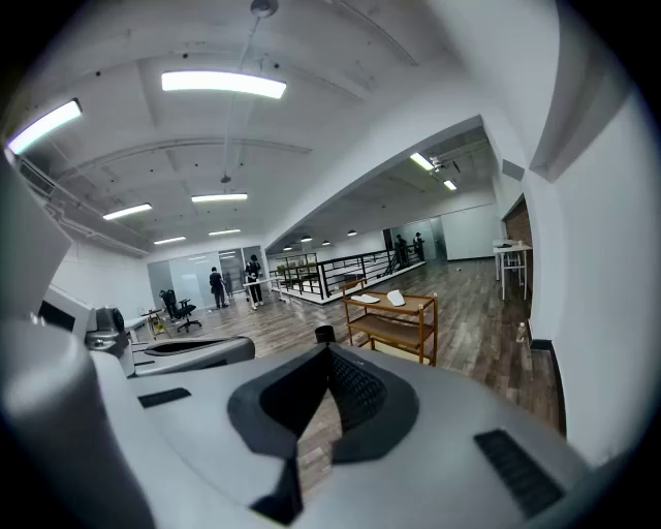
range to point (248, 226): 20.1 feet
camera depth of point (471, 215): 14.0 feet
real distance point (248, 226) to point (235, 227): 1.7 feet
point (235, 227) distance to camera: 19.4 feet
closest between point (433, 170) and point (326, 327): Point (326, 327)
